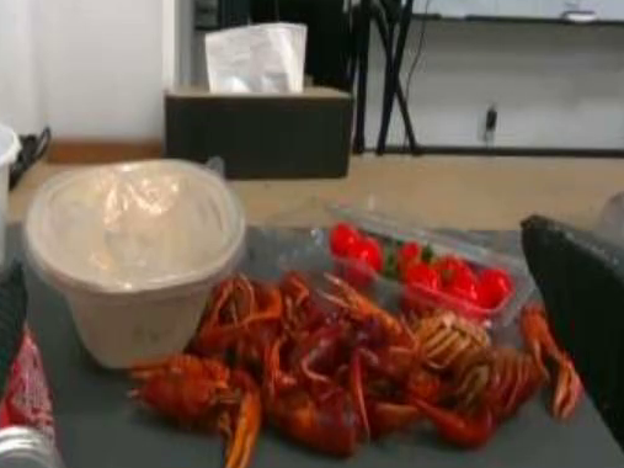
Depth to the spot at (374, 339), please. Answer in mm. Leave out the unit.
390
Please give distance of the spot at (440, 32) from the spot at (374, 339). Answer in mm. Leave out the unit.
2594
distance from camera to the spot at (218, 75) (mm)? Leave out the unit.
741
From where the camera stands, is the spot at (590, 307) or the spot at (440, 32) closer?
spot at (590, 307)
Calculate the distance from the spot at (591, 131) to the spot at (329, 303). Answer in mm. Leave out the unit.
3025
